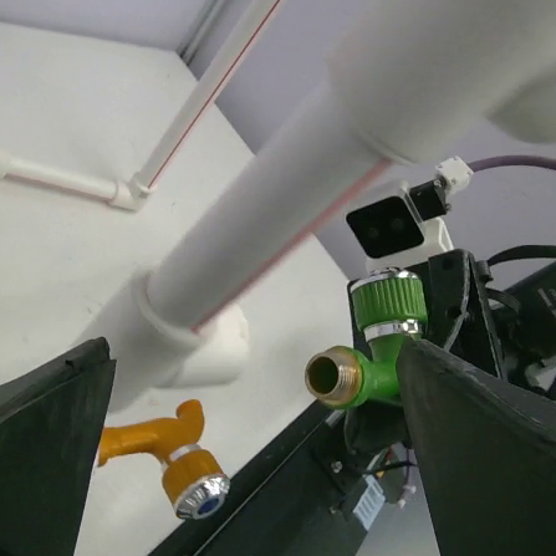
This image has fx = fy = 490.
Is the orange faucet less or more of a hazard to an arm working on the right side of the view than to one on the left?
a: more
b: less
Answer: b
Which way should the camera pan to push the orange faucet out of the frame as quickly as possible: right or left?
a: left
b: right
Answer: b
